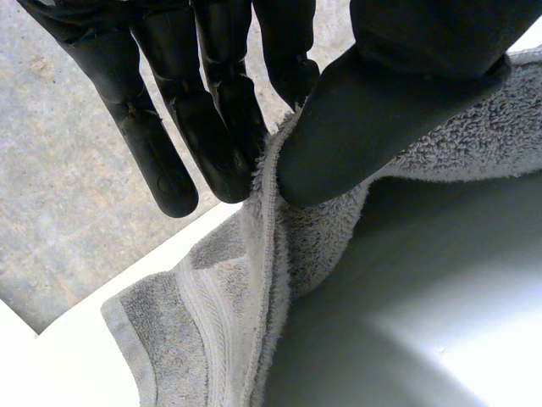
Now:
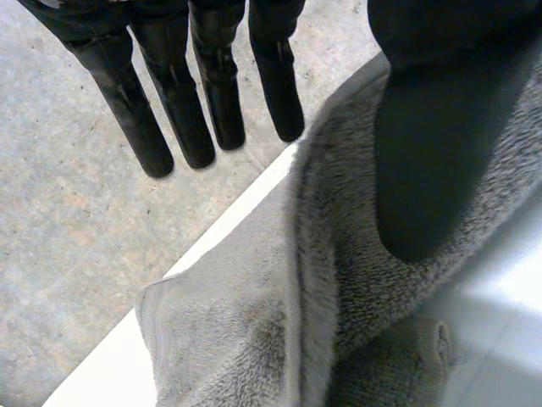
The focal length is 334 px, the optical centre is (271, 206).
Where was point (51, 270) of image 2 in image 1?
[74, 222]
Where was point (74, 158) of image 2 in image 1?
[107, 136]
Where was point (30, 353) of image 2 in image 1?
[47, 283]
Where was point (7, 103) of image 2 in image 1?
[64, 84]
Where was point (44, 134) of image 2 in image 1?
[87, 113]
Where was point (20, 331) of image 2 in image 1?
[42, 265]
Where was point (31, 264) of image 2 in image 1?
[59, 215]
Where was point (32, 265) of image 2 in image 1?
[60, 215]
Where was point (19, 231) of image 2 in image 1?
[55, 186]
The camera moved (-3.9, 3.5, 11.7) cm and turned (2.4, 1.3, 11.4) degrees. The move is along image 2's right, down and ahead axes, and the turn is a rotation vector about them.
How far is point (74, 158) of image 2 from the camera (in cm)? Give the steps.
Match in image 1: (107, 136)
Lens distortion: small
Corrected for the turn = (107, 136) rotated by (-2.4, -1.3, -11.4) degrees = (89, 184)
Disparity in y = 184 - 158 = 26 px
Pixels from centre = 184 - 206 = -22 px
Depth = (focal length * move down - pixels from centre * move ahead) / disparity = (334 * 3.5 - (-22) * 11.7) / 26 = (1169 - (-257.4)) / 26 = 1426.4 / 26 = 54.9 cm
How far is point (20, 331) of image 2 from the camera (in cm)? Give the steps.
Match in image 1: (42, 265)
Lens distortion: small
Corrected for the turn = (42, 265) rotated by (-2.4, -1.3, -11.4) degrees = (46, 327)
Disparity in x = 46 - 20 = 26 px
Pixels from centre = 46 - 271 = -225 px
Depth = (focal length * move right - pixels from centre * move ahead) / disparity = (334 * (-3.9) - (-225) * 11.7) / 26 = (-1302.6 - (-2632.5)) / 26 = 1329.9 / 26 = 51.2 cm
